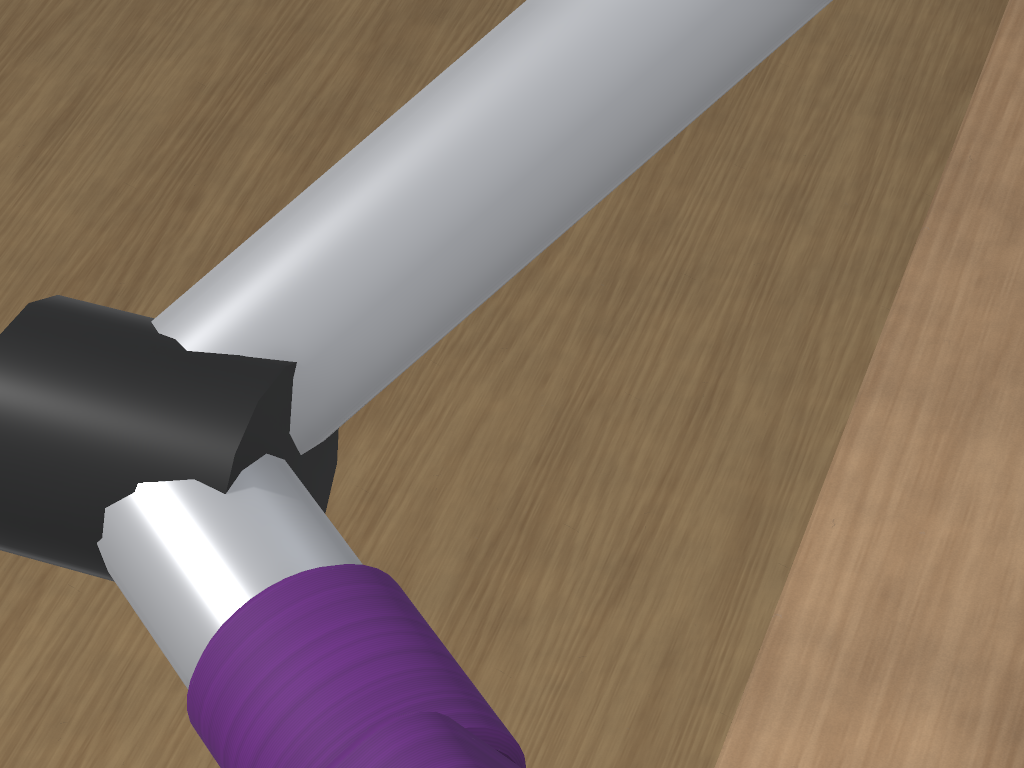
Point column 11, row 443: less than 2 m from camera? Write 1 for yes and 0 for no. 1
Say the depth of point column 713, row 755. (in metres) It's about 2.35 m away.
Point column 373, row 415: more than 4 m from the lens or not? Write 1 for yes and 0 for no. 0
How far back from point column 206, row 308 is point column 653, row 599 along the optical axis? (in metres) My estimate is 1.68 m.
